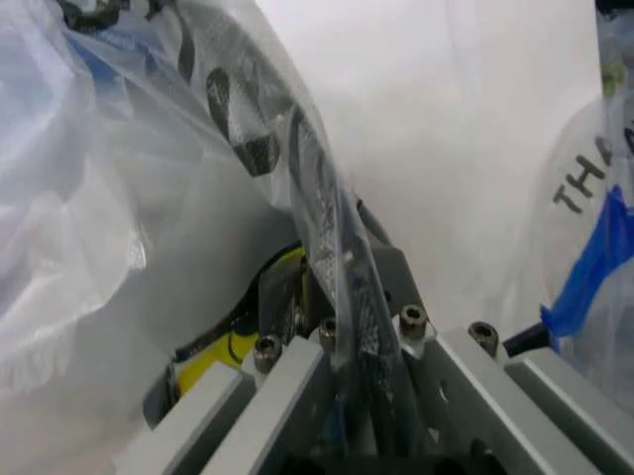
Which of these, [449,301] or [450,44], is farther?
[449,301]

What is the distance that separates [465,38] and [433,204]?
13.4 centimetres

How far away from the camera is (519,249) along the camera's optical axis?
401 millimetres

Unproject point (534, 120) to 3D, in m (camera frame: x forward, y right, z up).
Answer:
(0.341, 0.237, 0.095)

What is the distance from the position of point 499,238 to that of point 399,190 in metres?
0.139

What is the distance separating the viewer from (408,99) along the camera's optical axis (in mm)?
334

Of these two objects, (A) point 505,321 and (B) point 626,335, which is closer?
(B) point 626,335

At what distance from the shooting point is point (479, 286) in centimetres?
42.3

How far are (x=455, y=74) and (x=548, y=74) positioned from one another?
0.314ft

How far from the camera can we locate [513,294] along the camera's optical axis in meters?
0.428

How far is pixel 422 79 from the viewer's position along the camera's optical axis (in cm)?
32.7

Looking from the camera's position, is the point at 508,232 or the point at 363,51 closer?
the point at 363,51

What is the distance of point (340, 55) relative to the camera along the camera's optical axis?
0.319 metres

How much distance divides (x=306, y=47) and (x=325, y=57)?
0.065 feet

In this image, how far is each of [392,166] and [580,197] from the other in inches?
7.49

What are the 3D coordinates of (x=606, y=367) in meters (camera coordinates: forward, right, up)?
(0.316, 0.291, -0.096)

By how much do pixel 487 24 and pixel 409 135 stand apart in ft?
0.340

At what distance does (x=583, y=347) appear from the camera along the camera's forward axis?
0.311 meters

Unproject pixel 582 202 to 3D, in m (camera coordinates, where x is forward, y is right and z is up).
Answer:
(0.325, 0.275, 0.028)

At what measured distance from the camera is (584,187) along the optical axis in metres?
0.321

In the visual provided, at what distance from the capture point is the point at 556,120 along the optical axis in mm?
341
